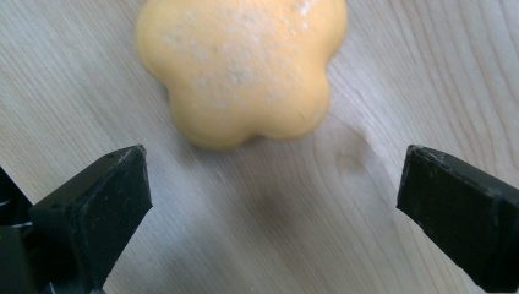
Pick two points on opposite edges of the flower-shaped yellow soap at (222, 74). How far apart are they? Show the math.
True span: about 5.3 cm
Edges: (151, 74), (326, 74)
Span in pixels = 326 - 151 = 175 px
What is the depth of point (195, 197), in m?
0.12
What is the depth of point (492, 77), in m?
0.11
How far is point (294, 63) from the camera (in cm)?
7.5
